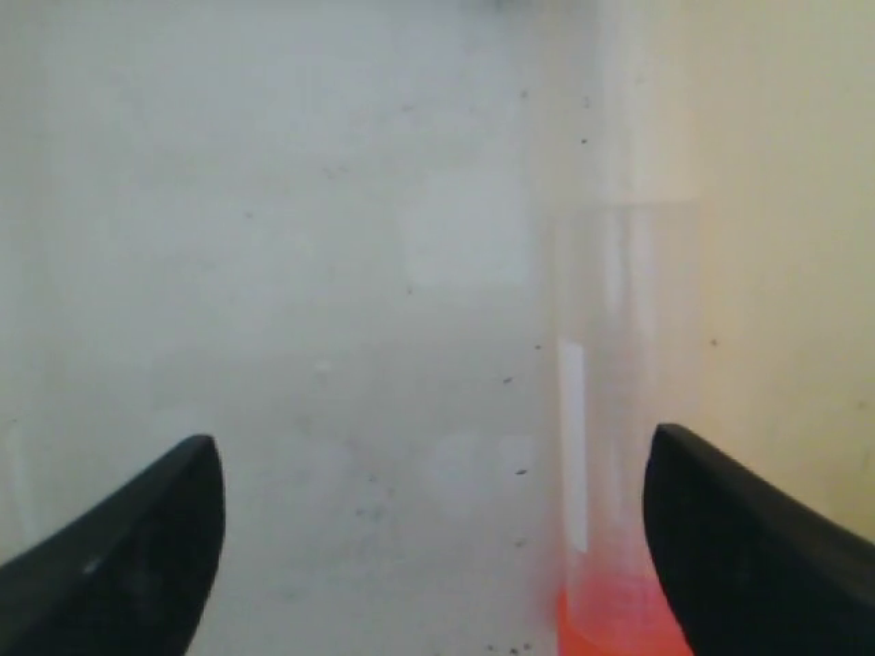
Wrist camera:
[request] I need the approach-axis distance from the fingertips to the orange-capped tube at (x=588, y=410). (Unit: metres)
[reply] Approximately 0.035 metres.
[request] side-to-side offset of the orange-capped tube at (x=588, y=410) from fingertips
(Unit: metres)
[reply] 0.036 metres to the right.
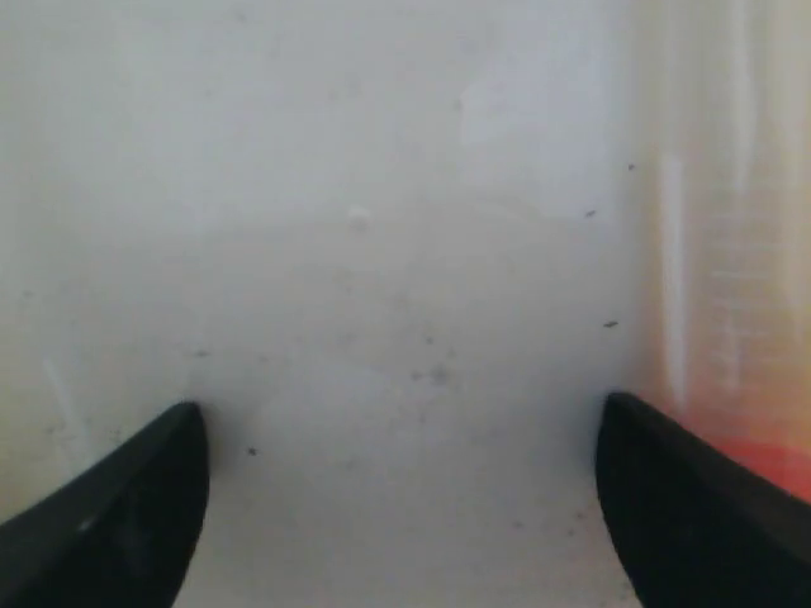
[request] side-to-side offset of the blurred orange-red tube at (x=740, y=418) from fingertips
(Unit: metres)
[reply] 0.062 metres to the right.
